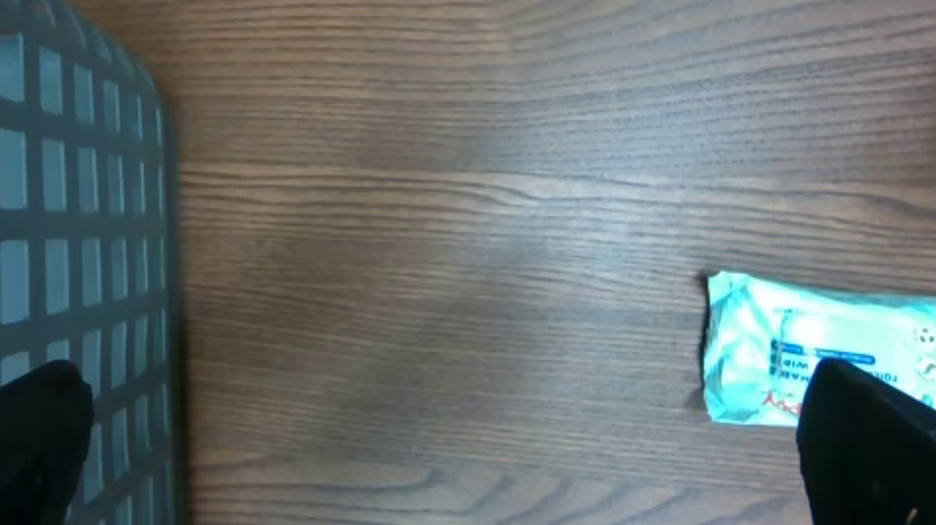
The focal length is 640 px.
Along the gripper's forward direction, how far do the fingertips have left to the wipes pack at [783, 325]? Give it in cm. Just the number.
17.9
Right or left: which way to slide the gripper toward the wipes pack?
right
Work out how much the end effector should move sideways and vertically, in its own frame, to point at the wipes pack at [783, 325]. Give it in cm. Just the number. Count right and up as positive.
[17.7, -13.4]
